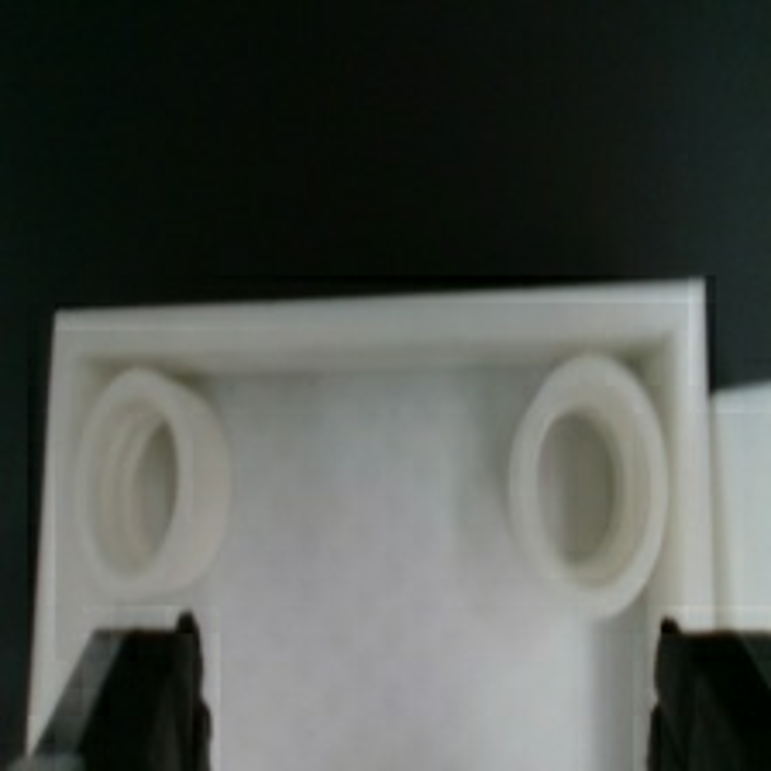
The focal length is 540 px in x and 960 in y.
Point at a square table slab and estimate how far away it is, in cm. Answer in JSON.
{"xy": [380, 414], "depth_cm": 16.0}
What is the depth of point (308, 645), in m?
0.158
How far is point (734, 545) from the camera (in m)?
0.124
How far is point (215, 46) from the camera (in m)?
0.179
